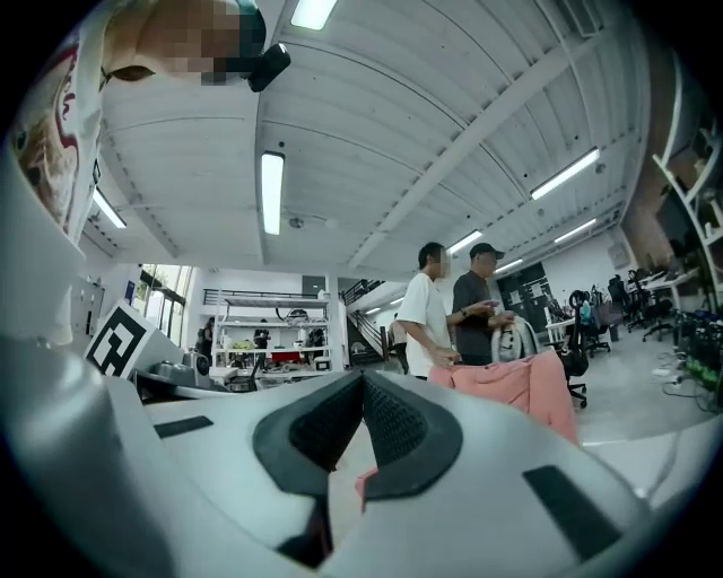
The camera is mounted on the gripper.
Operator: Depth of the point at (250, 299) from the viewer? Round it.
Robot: Its depth is about 2.6 m.
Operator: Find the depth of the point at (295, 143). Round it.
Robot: Roughly 1.4 m from the viewpoint.
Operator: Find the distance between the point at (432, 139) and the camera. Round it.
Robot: It's 1.5 m away.
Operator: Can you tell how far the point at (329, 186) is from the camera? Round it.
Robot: Roughly 2.0 m.
